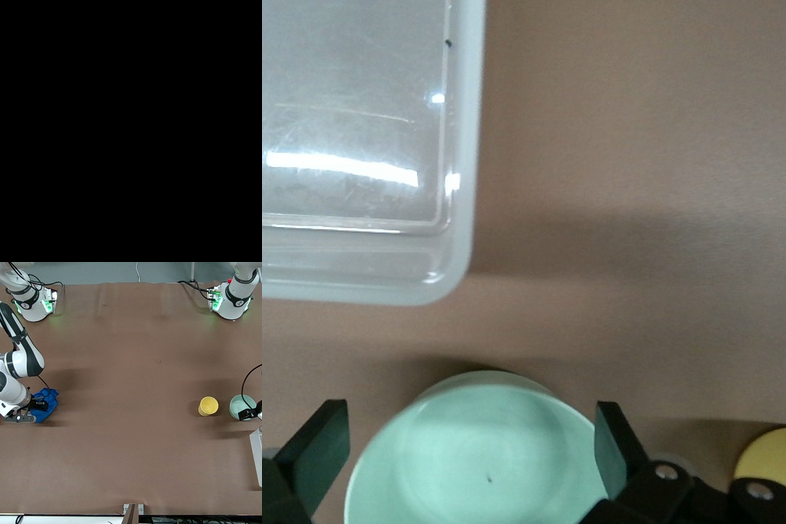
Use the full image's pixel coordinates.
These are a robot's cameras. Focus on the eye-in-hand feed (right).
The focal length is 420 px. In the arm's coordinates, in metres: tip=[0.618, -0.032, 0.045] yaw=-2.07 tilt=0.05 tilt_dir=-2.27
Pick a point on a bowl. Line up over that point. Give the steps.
Bowl: at (472, 453)
Where the gripper would land: (472, 395)
Error right in the image ≈ -0.001 m
Error up in the image ≈ -0.037 m
Image right, in the arm's axes = (cos(yaw), sin(yaw)) = (cos(-2.07), sin(-2.07)) = (-0.479, -0.878)
Image up, in the arm's axes = (-sin(yaw), cos(yaw)) = (0.878, -0.479)
Move = error right × image right + error up × image up = -0.001 × (-0.479, -0.878) + (-0.037) × (0.878, -0.479) = (-0.032, 0.019) m
Target = tip + move = (0.618, -0.032) + (-0.032, 0.019) = (0.586, -0.013) m
Length of the move = √((-0.032)² + 0.019²) = 0.037 m
Lined up before the move (within 0.02 m)? 0.037 ≥ 0.02, so no
